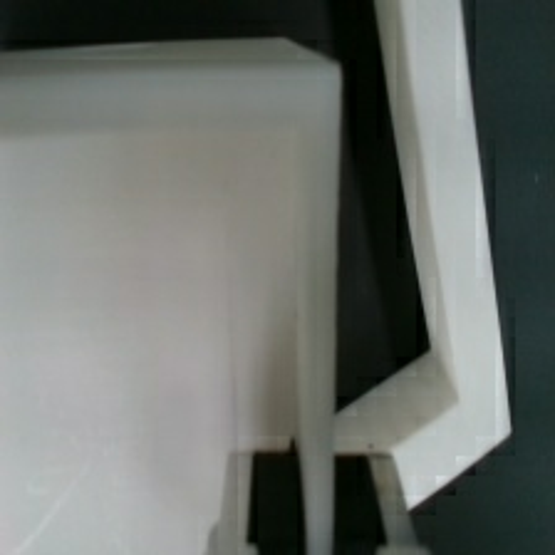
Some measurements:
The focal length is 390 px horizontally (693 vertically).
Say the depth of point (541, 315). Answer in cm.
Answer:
19.4 centimeters
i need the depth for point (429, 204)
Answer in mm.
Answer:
151 millimeters
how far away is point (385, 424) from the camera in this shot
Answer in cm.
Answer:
17.9 centimeters
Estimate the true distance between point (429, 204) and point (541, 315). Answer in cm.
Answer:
8.7 centimeters
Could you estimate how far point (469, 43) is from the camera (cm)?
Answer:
16.8 centimeters
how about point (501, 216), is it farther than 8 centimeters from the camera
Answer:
yep
